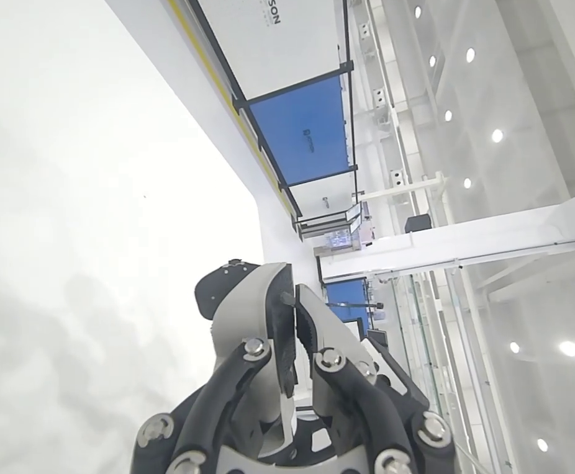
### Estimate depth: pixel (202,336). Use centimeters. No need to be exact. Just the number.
40

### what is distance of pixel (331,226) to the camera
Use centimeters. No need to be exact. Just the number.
381

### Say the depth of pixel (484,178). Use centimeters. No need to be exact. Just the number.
444

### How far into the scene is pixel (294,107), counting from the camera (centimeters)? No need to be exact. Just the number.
263

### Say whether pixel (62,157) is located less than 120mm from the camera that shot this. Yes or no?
No

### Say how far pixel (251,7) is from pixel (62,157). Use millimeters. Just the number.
2227

